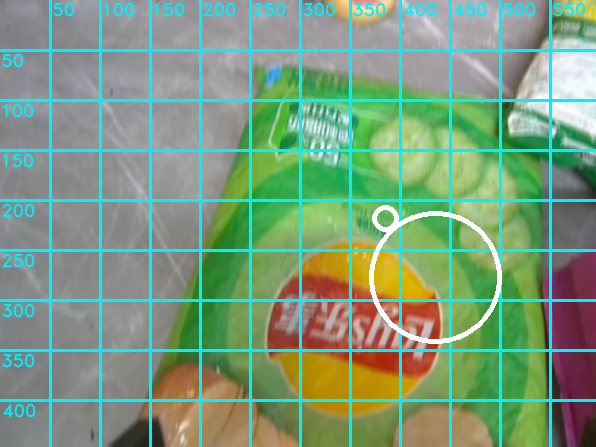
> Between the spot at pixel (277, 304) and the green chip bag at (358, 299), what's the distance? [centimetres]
Approx. 3.8 cm
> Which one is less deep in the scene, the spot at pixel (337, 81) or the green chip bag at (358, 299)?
The green chip bag at (358, 299)
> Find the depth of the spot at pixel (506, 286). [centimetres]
Approx. 19.7 cm
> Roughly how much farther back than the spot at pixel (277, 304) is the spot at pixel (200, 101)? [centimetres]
Approx. 7.7 cm
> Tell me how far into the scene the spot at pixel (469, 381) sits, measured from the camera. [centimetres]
Approx. 18.3 cm
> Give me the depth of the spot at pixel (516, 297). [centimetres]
Approx. 19.3 cm
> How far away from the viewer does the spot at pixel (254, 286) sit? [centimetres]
Approx. 20.5 cm
